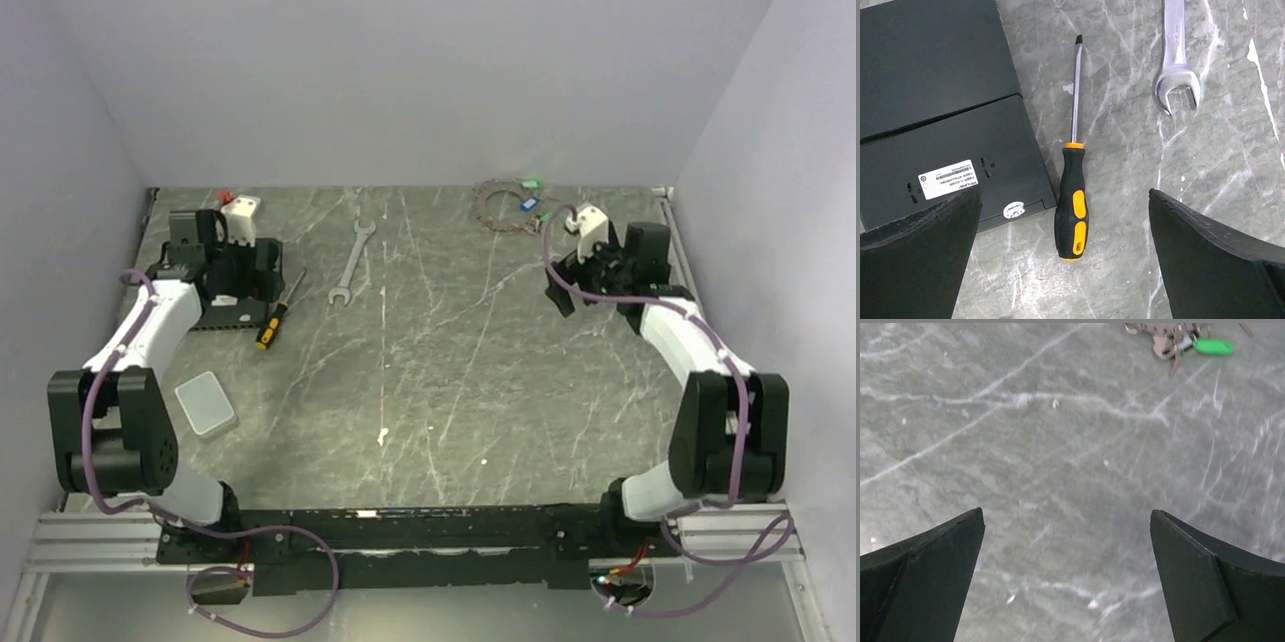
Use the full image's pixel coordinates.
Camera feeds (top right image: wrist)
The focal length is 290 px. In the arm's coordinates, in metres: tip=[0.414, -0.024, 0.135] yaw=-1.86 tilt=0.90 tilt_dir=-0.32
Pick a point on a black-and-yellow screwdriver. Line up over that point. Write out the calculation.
Black-and-yellow screwdriver: at (1072, 198)
Going straight down, the gripper lands at: (1063, 182)
Gap right in the picture ≈ 0.007 m
Gap up in the picture ≈ -0.014 m
Picture right, in the arm's axes = (cos(yaw), sin(yaw)) = (cos(-1.86), sin(-1.86)) = (-0.285, -0.958)
Picture up, in the arm's axes = (-sin(yaw), cos(yaw)) = (0.958, -0.285)
Move = gap right * picture right + gap up * picture up = 0.007 * (-0.285, -0.958) + (-0.014) * (0.958, -0.285) = (-0.015, -0.003) m
Goal = tip + move = (0.414, -0.024) + (-0.015, -0.003) = (0.399, -0.027) m
Distance to move = sqrt((-0.015)^2 + (-0.003)^2) = 0.015 m
Already lined up (within 0.02 m)? 0.015 < 0.02, so yes
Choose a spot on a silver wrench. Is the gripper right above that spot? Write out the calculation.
Silver wrench: at (1176, 65)
Going straight down, the gripper lands at: (1063, 182)
Gap right in the picture ≈ 0.102 m
Gap up in the picture ≈ 0.107 m
Picture right, in the arm's axes = (cos(yaw), sin(yaw)) = (cos(-1.86), sin(-1.86)) = (-0.285, -0.958)
Picture up, in the arm's axes = (-sin(yaw), cos(yaw)) = (0.958, -0.285)
Move = gap right * picture right + gap up * picture up = 0.102 * (-0.285, -0.958) + 0.107 * (0.958, -0.285) = (0.073, -0.128) m
Goal = tip + move = (0.414, -0.024) + (0.073, -0.128) = (0.487, -0.152) m
Distance to move = sqrt(0.073^2 + (-0.128)^2) = 0.147 m
Lined up (within 0.02 m)? 0.147 >= 0.02, so no
